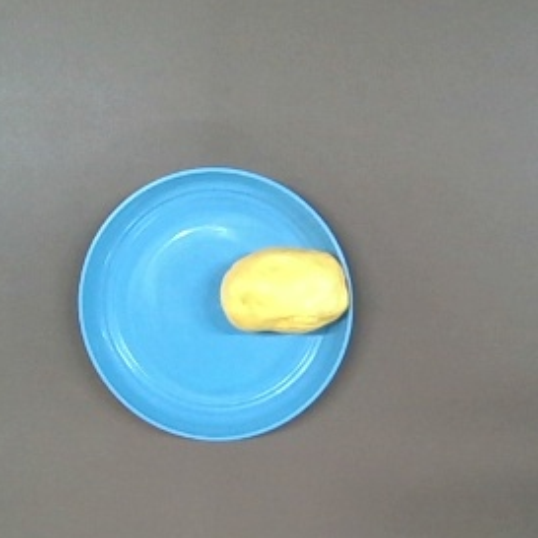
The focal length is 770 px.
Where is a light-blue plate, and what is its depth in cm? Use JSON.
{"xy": [205, 379], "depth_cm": 58.1}
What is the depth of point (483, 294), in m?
0.57
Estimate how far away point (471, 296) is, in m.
0.57
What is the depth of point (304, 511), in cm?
60.7
